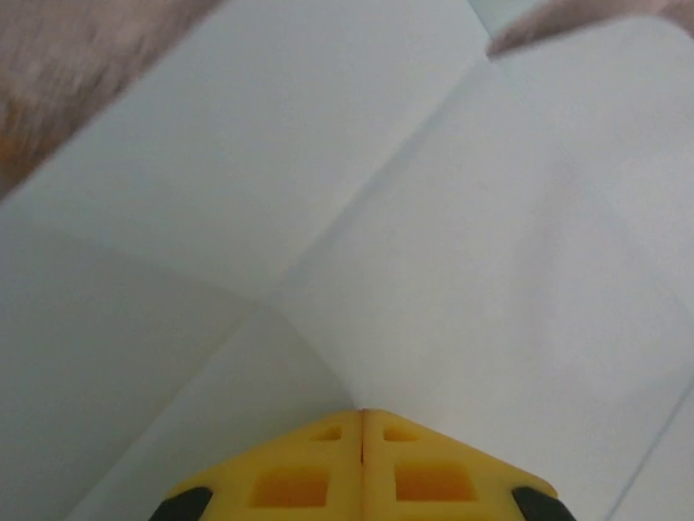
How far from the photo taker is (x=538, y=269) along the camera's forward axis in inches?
4.25

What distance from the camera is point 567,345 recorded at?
112mm

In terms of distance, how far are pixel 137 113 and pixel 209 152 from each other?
13 millimetres

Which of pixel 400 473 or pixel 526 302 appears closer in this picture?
pixel 400 473

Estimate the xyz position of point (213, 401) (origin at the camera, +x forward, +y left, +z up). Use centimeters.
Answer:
(8.6, 2.4, -2.5)

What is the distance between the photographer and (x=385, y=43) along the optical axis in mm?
93

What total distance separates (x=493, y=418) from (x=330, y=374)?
40 millimetres

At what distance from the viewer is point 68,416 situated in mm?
79

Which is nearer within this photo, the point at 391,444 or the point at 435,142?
the point at 391,444

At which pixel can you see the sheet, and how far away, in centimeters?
[359, 185], 9.3 centimeters

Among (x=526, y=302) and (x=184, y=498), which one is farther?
(x=526, y=302)

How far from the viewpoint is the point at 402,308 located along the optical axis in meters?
0.097

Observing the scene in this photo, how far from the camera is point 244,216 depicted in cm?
8.6

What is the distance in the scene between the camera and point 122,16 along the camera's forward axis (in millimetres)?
78

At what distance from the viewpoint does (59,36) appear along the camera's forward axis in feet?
0.248

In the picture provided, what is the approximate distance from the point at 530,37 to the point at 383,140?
4.3 cm

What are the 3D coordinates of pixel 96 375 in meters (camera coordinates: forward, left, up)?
(0.080, 0.042, -0.019)
